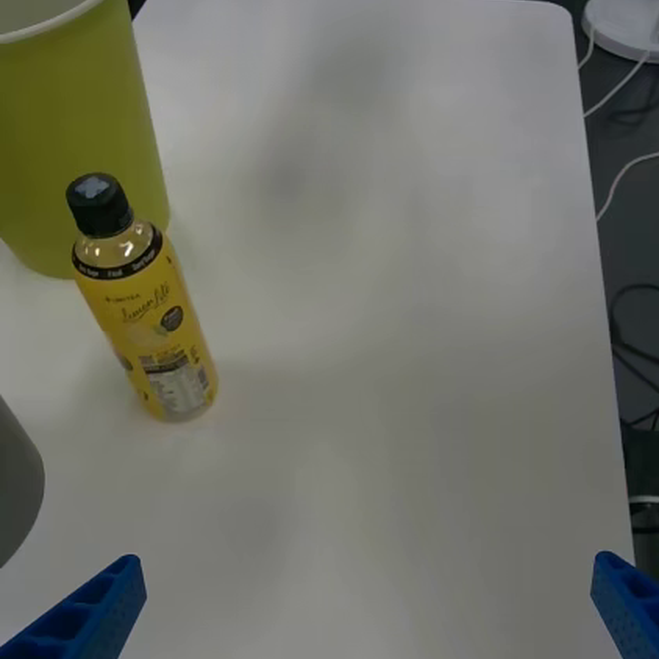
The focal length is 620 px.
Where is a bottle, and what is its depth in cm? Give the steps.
Position in the image: (131, 280)
Edges: (92, 312), (182, 280)
Span in the image = √((182 - 92)² + (312 - 280)²) = 96 px
Real span ≈ 5.8 cm
Distance from the camera = focal length · real span / span in the image = 620 · 5.8 / 96 = 37.5 cm
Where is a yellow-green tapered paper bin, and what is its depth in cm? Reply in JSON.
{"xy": [71, 78], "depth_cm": 42.6}
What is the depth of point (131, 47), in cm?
47.4
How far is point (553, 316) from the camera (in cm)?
56.3
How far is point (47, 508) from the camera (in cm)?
45.2
